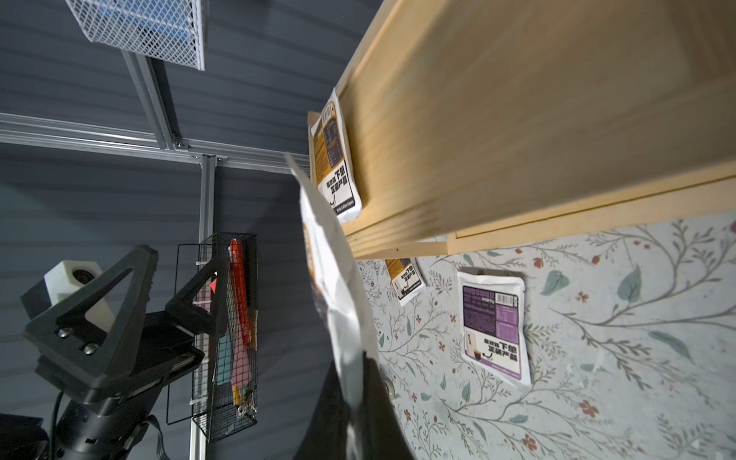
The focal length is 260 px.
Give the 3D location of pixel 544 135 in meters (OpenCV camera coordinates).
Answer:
(0.075, -0.034, 0.102)

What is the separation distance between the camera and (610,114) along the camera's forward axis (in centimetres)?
8.5

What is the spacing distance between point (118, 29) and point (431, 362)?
58.1 centimetres

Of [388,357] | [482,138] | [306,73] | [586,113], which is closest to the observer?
[586,113]

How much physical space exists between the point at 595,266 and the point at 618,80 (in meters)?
0.242

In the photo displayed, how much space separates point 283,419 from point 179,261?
0.458 m

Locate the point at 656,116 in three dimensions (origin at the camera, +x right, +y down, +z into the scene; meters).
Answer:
(0.088, -0.030, 0.076)

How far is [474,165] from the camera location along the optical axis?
0.131m

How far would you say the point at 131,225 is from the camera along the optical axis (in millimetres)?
607

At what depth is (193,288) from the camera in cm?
29.2

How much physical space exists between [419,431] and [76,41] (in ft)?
2.738

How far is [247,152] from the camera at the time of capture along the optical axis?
2.424ft

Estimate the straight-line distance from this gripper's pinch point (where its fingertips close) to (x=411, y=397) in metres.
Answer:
0.482

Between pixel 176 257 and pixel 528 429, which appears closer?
pixel 528 429

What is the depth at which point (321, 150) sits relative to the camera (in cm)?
27.0

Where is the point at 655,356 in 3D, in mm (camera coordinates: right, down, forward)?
(253, 103, 218)

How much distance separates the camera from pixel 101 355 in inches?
6.46

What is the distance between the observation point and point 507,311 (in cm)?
32.2

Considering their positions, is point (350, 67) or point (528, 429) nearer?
point (350, 67)

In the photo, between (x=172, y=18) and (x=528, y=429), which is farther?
(x=528, y=429)

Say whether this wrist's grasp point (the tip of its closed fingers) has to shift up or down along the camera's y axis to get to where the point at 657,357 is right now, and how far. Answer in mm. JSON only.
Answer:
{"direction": "down", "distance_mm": 53}

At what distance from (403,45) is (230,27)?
1.206 feet

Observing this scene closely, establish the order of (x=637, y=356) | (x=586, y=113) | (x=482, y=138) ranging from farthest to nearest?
1. (x=637, y=356)
2. (x=482, y=138)
3. (x=586, y=113)

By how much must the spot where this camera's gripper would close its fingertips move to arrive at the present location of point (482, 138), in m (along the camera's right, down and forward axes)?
(0.062, -0.091, 0.033)

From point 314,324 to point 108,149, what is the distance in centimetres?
65.0

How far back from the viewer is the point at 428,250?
37.1 cm

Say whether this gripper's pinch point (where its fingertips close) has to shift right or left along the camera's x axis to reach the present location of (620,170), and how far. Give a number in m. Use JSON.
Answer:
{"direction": "right", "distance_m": 0.084}
